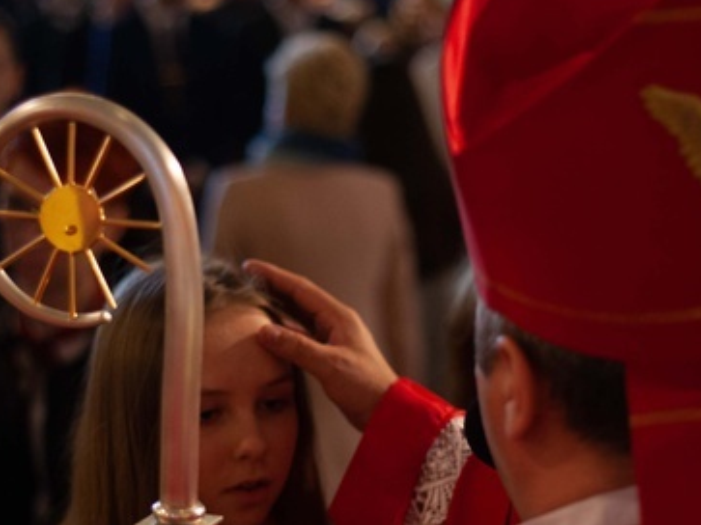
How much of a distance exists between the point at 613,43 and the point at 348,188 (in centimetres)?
317

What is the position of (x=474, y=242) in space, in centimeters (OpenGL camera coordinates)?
(11, 2, -147)

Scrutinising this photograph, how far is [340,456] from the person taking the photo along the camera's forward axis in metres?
3.97

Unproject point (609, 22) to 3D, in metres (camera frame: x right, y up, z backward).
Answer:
(0.22, 0.20, -1.42)

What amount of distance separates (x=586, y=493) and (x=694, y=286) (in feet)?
0.64

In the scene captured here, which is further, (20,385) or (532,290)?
(20,385)

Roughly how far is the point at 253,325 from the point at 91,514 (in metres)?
0.30

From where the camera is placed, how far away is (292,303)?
6.67 ft

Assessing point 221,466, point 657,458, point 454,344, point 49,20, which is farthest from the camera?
point 49,20

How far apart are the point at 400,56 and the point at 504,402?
17.4ft

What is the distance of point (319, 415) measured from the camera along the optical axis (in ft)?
12.8

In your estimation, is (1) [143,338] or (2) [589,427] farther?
(1) [143,338]

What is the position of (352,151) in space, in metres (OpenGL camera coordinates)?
(0.00, 0.31, -4.66)

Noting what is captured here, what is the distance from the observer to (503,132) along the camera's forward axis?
1399 mm

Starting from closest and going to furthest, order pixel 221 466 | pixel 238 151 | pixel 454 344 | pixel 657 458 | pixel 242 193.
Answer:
pixel 657 458 → pixel 221 466 → pixel 454 344 → pixel 242 193 → pixel 238 151

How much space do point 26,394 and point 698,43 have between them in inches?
81.4

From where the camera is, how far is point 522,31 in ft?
4.67

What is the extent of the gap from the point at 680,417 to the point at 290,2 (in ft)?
25.9

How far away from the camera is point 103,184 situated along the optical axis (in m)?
2.33

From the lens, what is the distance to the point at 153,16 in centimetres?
888

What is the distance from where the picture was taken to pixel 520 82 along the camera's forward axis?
1.42m

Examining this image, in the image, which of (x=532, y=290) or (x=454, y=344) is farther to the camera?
(x=454, y=344)

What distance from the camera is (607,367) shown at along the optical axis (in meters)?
1.39
